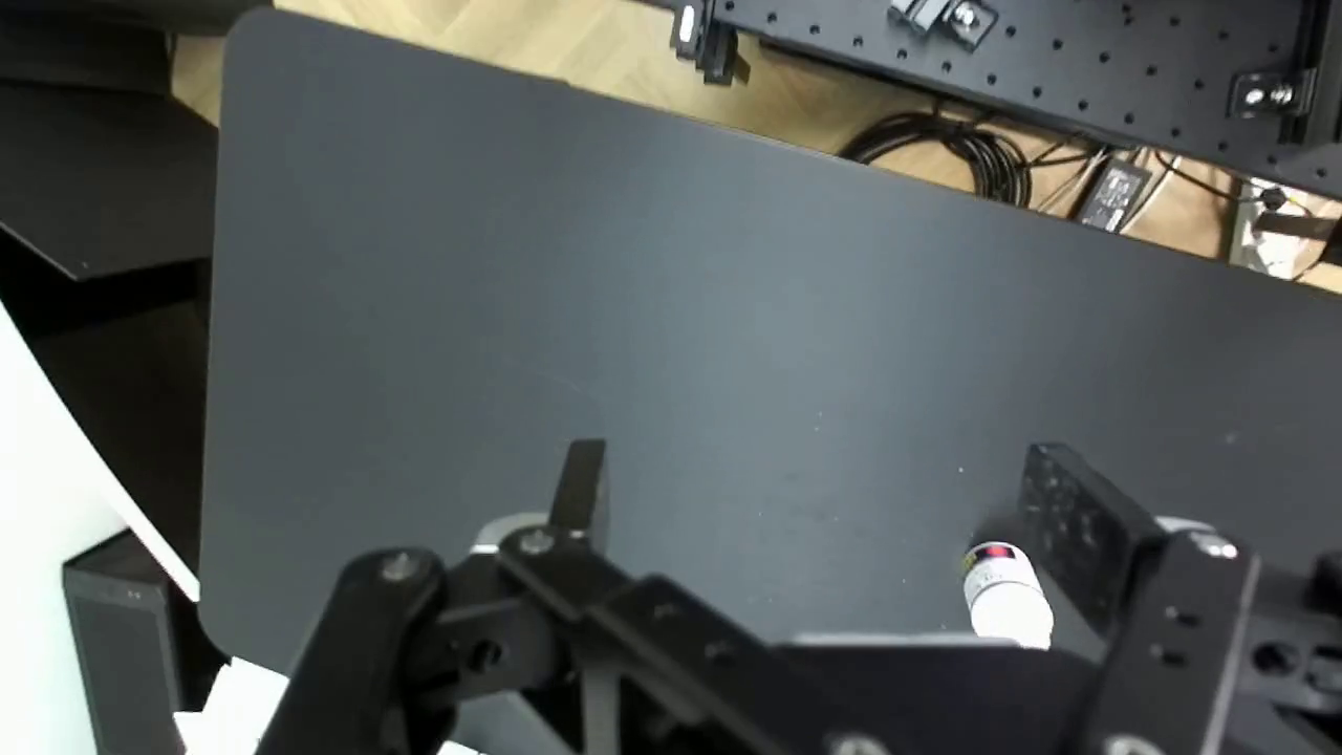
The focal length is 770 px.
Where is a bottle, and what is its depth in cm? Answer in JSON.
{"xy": [1001, 592], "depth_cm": 58.0}
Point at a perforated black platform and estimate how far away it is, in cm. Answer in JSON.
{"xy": [1048, 62], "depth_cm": 49.6}
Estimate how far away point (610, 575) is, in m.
0.105
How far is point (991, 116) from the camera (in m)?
1.235
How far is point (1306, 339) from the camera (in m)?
0.550
